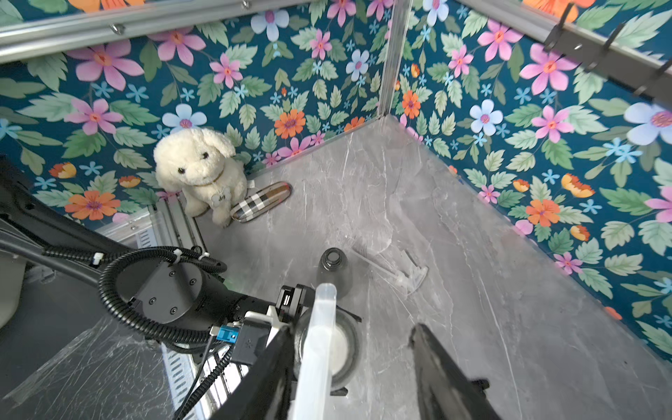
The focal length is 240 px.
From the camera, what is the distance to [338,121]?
83.9 cm

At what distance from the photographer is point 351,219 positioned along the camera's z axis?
2.136 ft

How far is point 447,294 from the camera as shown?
1.826 ft

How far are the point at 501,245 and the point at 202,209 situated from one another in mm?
796

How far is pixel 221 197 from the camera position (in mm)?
575

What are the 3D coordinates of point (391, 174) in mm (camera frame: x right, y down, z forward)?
(140, -88, 740)

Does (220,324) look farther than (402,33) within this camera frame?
No

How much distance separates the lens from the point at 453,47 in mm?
602

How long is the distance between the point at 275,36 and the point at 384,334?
0.667 meters

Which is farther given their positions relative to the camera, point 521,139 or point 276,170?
point 276,170

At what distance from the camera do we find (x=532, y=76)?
1.599 feet

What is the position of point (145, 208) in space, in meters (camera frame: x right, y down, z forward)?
(-0.540, 0.008, 0.630)

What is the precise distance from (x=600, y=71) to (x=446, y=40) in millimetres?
341

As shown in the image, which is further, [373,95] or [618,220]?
[373,95]

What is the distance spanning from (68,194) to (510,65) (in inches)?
38.96

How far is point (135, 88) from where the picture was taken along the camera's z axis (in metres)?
0.454

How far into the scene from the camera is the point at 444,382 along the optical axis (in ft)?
0.213
